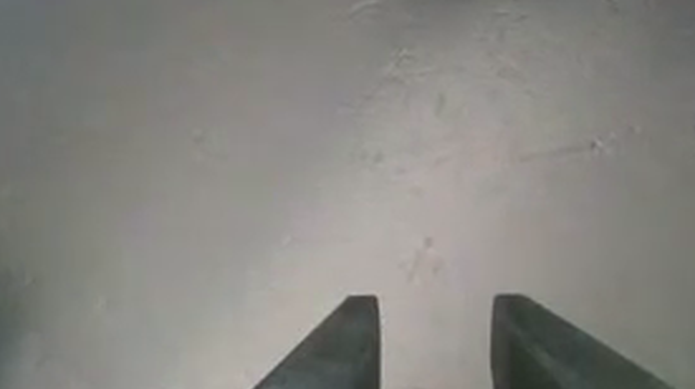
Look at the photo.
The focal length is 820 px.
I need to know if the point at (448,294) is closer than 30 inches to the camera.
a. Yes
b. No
a
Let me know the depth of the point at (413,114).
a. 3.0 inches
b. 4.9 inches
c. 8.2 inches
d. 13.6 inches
d
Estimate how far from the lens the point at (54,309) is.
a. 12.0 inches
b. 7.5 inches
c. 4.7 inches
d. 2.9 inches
a
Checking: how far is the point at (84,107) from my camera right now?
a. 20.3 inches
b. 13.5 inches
b
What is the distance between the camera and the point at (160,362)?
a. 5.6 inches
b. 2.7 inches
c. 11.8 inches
c
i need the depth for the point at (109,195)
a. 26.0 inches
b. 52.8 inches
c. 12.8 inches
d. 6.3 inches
c
